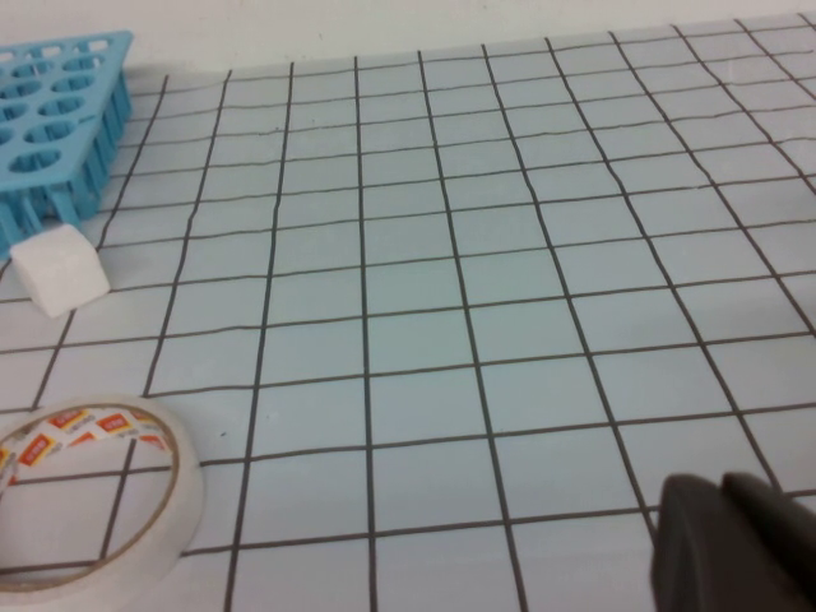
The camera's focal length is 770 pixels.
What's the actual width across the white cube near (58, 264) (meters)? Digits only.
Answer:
0.033
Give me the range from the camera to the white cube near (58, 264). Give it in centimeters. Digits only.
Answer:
33.3
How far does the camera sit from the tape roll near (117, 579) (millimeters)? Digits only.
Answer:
238
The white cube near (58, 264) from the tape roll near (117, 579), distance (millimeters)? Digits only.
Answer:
153
